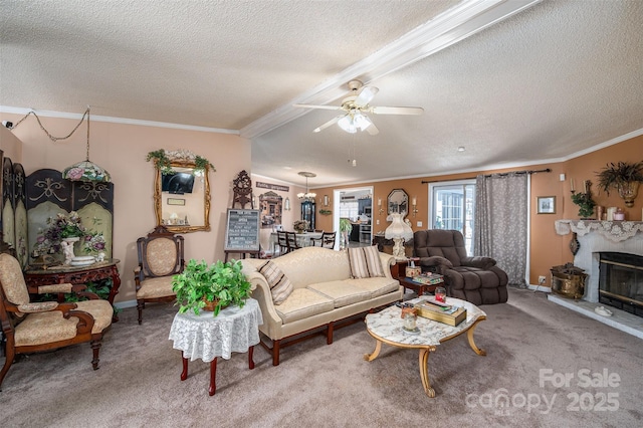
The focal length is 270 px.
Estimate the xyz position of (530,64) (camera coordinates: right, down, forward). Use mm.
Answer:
(1838, -1309, 2332)

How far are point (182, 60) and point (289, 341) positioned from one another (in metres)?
2.81

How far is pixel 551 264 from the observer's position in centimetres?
495

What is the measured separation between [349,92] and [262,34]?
1.13 m

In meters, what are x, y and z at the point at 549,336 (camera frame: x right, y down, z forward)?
(2.60, 1.40, 3.04)

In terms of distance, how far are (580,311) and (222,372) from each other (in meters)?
4.79

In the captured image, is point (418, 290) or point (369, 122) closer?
point (369, 122)

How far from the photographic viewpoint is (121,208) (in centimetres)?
370

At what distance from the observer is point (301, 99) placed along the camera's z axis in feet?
10.2

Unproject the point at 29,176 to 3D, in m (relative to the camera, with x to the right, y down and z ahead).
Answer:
(-3.49, -0.45, 3.18)

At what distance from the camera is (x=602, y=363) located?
249cm

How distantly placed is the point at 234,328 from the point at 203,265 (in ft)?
1.80

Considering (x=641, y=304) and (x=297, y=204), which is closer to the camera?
(x=641, y=304)

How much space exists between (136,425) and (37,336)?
1.14 meters

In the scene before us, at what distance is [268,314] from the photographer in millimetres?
2471

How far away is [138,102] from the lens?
10.5 feet

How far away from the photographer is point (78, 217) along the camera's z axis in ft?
10.5

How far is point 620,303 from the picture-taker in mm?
3660

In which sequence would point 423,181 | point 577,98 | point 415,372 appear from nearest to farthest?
point 415,372
point 577,98
point 423,181

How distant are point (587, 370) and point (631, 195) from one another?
8.67 ft

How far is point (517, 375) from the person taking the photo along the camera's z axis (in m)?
2.29

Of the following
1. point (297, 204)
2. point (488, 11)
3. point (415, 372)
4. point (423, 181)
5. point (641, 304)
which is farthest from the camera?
point (297, 204)
